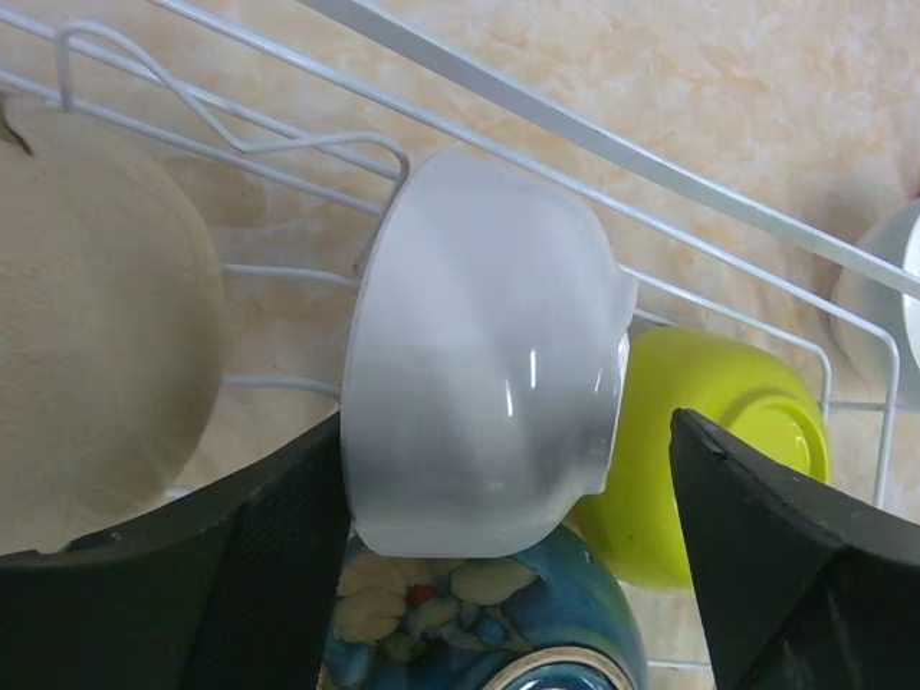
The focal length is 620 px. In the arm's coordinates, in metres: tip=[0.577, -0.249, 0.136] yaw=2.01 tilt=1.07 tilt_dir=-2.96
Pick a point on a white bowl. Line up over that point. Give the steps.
White bowl: at (470, 358)
Going straight down, the gripper lands at: (516, 425)
Offset right in the picture ≈ -0.022 m
Offset up in the picture ≈ 0.012 m
Picture right, in the arm's axes = (cos(yaw), sin(yaw)) = (cos(2.01), sin(2.01)) = (-0.425, 0.905)
Picture up, in the arm's axes = (-sin(yaw), cos(yaw)) = (-0.905, -0.425)
Move = offset right * picture right + offset up * picture up = -0.022 * (-0.425, 0.905) + 0.012 * (-0.905, -0.425) = (-0.002, -0.025) m
Goal = tip + move = (0.577, -0.249) + (-0.002, -0.025) = (0.575, -0.274) m
Length of the move = sqrt((-0.002)^2 + (-0.025)^2) = 0.025 m
Lined up already (within 0.02 m)? 0.025 >= 0.02, so no
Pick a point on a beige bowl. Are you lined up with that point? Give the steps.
Beige bowl: at (28, 331)
Going straight down, the gripper lands at: (516, 425)
Offset right in the picture ≈ -0.096 m
Offset up in the picture ≈ 0.014 m
Picture right, in the arm's axes = (cos(yaw), sin(yaw)) = (cos(2.01), sin(2.01)) = (-0.425, 0.905)
Picture up, in the arm's axes = (-sin(yaw), cos(yaw)) = (-0.905, -0.425)
Move = offset right * picture right + offset up * picture up = -0.096 * (-0.425, 0.905) + 0.014 * (-0.905, -0.425) = (0.028, -0.093) m
Goal = tip + move = (0.577, -0.249) + (0.028, -0.093) = (0.605, -0.342) m
Length of the move = sqrt(0.028^2 + (-0.093)^2) = 0.097 m
Lined up (within 0.02 m)? 0.097 >= 0.02, so no
